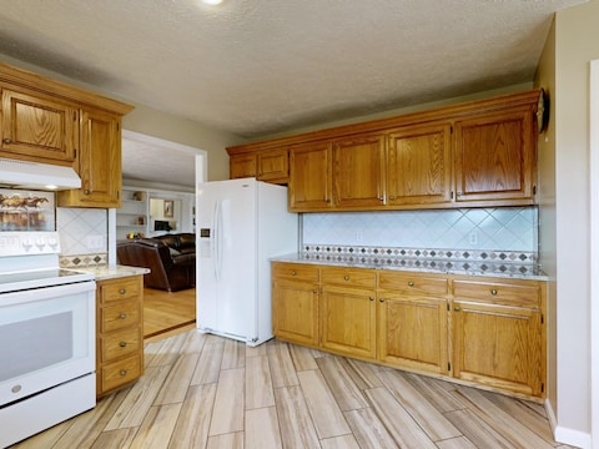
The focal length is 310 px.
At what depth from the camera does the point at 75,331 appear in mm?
2073

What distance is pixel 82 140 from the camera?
2.38 m

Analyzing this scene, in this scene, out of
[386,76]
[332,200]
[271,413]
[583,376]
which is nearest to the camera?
[583,376]

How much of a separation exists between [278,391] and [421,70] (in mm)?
2621

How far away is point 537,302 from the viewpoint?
1.92 metres

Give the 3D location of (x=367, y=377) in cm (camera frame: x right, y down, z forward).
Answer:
(55, 120, 243)

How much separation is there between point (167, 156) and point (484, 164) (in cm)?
499

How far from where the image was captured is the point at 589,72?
150 cm

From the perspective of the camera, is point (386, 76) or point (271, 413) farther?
point (386, 76)

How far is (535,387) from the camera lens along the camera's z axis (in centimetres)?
193

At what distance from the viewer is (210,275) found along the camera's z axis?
3422mm

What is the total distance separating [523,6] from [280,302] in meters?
2.88

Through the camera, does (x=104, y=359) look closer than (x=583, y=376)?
No

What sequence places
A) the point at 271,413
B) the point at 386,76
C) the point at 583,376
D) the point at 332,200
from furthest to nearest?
the point at 332,200, the point at 386,76, the point at 271,413, the point at 583,376

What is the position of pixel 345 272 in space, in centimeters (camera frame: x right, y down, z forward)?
(42, 42, 274)

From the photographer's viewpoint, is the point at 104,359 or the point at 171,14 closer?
the point at 171,14

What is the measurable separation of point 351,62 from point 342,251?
1881 millimetres

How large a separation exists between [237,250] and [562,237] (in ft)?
8.54

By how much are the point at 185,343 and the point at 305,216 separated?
1829 mm

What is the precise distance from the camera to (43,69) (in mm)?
2483

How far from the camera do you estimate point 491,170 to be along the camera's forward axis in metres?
2.30

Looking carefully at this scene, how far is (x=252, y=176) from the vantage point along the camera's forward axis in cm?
365

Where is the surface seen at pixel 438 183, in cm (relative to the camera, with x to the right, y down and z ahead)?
(117, -34, 251)
